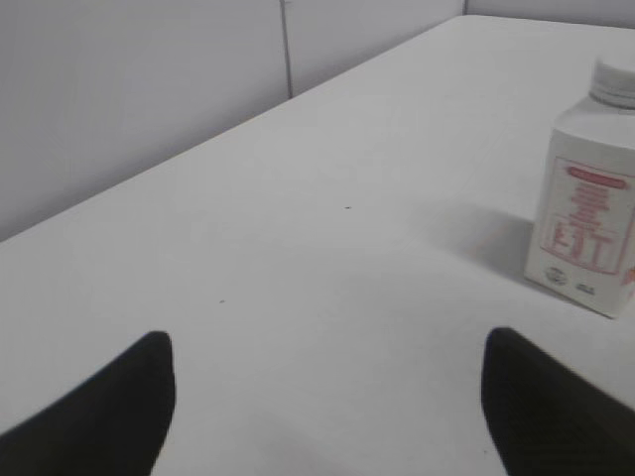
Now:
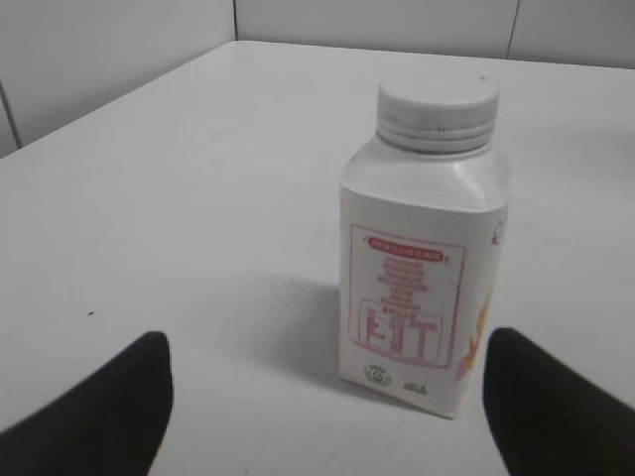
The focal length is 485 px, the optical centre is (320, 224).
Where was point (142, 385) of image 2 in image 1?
on the gripper
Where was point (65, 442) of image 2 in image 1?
on the gripper
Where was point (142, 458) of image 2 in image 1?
on the gripper
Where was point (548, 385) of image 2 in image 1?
on the gripper
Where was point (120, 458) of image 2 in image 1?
on the gripper
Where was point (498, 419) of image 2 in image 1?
on the gripper
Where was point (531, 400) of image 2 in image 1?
on the gripper
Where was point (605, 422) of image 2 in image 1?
on the gripper
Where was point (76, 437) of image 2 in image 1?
on the gripper
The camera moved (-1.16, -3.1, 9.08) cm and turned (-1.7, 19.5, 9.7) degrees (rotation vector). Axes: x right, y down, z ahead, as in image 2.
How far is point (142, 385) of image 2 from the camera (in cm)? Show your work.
Same point in image 1: it moves with the camera, so can't triangulate
Estimated depth ≈ 10.0 cm
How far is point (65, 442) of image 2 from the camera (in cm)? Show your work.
Same point in image 1: it moves with the camera, so can't triangulate
Estimated depth ≈ 7.4 cm
